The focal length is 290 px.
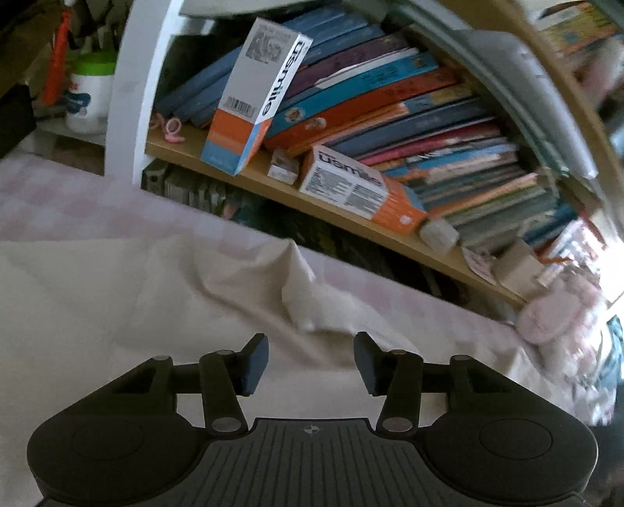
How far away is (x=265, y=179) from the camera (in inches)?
10.78

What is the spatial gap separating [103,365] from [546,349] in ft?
1.952

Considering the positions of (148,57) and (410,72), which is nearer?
(148,57)

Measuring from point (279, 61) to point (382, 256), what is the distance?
31.8 centimetres

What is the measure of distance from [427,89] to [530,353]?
44.3 cm

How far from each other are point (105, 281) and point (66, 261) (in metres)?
0.041

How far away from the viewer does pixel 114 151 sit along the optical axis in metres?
0.215

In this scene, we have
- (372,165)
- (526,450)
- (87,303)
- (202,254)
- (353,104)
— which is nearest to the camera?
(526,450)

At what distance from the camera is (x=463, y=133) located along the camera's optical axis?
0.927 feet

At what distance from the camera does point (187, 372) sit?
0.084m

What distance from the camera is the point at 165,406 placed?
61mm

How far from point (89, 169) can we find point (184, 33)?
0.168 m

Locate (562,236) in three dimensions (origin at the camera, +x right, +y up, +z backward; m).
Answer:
(0.438, 0.055, -0.370)

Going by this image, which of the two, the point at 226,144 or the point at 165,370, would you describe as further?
the point at 226,144

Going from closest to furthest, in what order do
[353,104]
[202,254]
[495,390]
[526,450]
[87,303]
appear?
[526,450]
[495,390]
[87,303]
[202,254]
[353,104]

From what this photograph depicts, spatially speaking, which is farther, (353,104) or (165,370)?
(353,104)

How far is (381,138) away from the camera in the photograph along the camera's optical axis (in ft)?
0.981

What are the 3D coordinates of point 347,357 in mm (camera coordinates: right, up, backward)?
(28, -71, -222)

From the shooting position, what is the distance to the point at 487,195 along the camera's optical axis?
34.6cm

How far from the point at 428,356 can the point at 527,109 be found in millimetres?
281

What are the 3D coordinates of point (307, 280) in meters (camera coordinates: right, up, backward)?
(-0.004, -0.009, -0.205)

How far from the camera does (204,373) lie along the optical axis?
81 millimetres

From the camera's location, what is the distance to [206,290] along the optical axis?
8.18 inches
